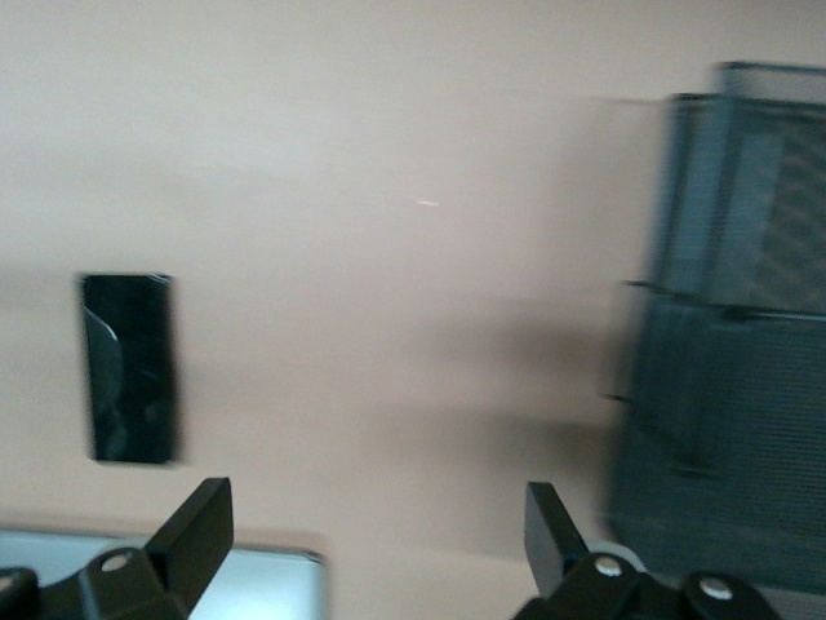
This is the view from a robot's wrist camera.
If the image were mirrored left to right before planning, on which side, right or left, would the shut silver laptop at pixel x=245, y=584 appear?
right
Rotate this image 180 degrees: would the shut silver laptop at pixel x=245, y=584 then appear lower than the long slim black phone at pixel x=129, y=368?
no
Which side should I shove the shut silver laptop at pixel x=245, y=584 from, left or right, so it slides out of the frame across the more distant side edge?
left
